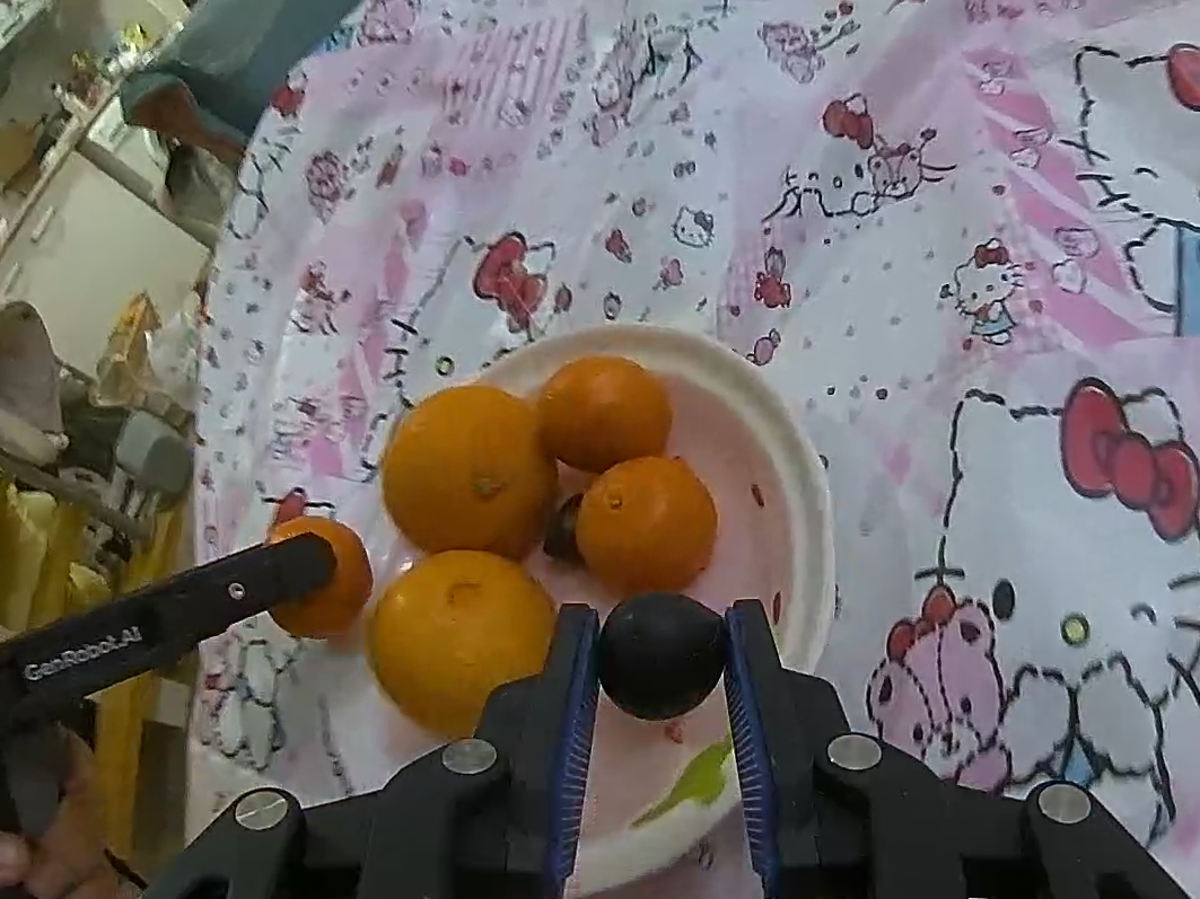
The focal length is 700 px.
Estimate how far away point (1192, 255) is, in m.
0.158
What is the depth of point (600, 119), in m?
0.339
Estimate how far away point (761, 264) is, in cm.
24.4
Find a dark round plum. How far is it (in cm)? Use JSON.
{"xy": [664, 654], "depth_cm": 10.7}
